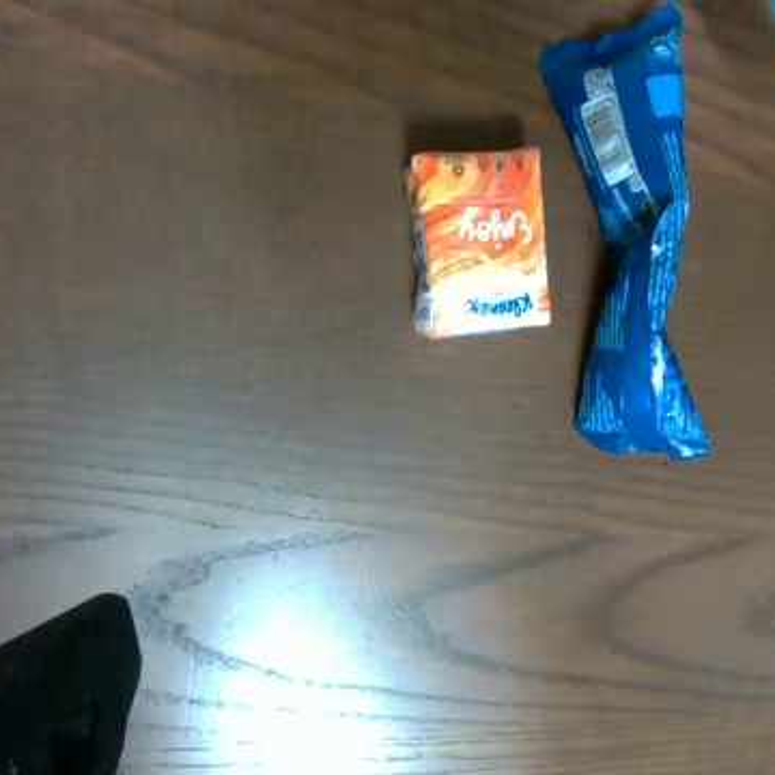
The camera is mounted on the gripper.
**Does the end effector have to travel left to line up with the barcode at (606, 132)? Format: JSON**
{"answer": false}

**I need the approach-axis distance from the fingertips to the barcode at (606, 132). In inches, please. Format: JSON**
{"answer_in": 9.4}

